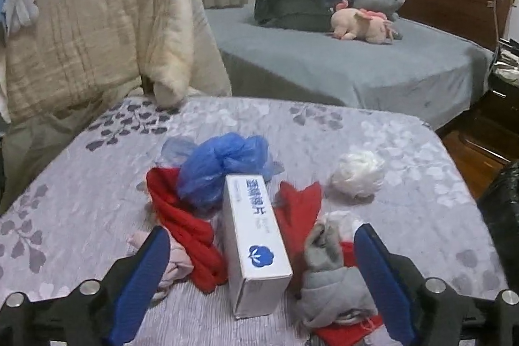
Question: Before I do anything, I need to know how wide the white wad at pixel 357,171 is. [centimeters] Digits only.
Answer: 5.0

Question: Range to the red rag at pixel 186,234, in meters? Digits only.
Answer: 0.226

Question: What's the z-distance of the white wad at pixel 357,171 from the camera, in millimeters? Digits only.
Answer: 279

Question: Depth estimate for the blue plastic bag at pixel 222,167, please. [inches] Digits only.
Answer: 9.9

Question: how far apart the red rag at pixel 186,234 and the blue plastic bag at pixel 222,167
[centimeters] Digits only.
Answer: 6.6

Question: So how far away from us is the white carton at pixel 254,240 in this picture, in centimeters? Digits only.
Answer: 18.7

